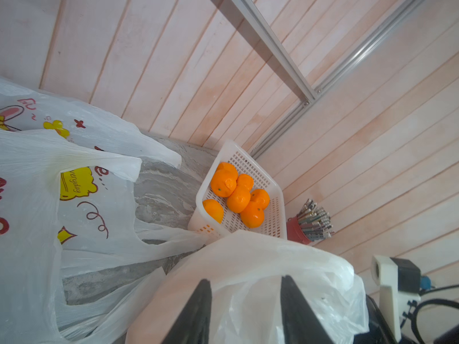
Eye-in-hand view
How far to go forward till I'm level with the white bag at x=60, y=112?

289 mm.

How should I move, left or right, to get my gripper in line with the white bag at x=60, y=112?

Left.

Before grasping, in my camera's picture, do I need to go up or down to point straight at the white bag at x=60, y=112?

Up.

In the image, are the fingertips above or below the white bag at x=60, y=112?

Below.

